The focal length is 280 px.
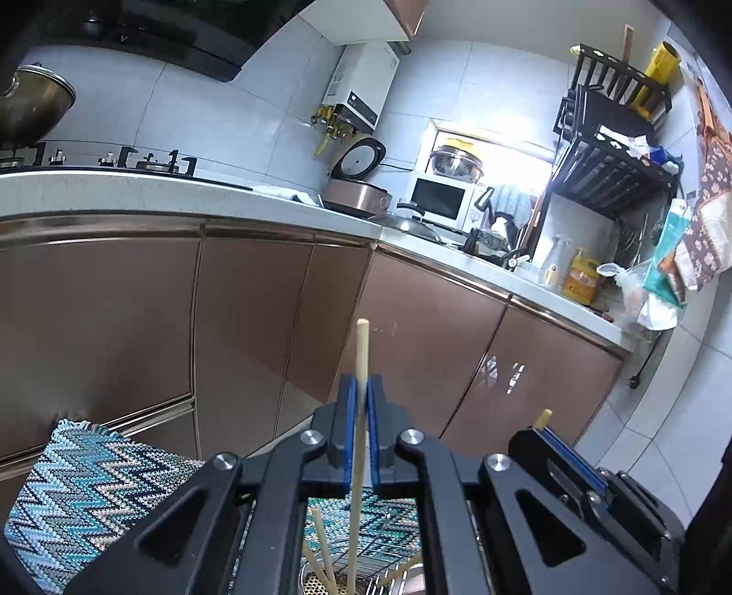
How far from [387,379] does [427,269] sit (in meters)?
0.390

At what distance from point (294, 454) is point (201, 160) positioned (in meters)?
1.032

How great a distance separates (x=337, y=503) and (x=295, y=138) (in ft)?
4.231

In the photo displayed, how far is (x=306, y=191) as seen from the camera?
50.23 inches

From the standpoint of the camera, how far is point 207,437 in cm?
52.6

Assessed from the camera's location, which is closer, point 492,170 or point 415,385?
point 415,385

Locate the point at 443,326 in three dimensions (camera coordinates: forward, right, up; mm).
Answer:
(818, 243, -54)

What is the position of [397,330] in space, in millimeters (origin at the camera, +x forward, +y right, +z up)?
(889, 111, -70)

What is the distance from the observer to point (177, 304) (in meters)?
0.369

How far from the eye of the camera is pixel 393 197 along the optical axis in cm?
138.4

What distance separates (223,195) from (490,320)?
726 millimetres

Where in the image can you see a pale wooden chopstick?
(358, 412)

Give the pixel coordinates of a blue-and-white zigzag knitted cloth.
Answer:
(83, 494)

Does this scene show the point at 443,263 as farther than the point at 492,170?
No

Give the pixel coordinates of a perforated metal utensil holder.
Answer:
(316, 586)

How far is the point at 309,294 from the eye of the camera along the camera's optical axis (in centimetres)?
69.0

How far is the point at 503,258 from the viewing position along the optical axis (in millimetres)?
1009

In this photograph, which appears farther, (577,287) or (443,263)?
(577,287)

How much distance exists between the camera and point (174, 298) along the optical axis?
36.1 centimetres

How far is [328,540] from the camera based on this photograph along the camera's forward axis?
248 mm
